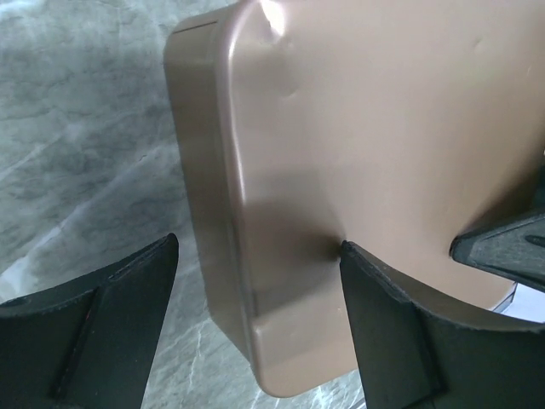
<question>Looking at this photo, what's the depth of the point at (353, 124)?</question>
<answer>5.2 in.</answer>
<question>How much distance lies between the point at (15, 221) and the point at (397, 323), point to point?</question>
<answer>5.7 in.</answer>
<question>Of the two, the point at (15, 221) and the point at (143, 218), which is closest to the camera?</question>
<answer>The point at (15, 221).</answer>
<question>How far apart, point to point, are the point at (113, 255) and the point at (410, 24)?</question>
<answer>6.4 in.</answer>
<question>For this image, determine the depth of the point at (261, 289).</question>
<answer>5.6 in.</answer>
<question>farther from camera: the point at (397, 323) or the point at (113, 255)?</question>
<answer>The point at (113, 255).</answer>
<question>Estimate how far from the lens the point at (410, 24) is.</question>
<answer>5.0 in.</answer>
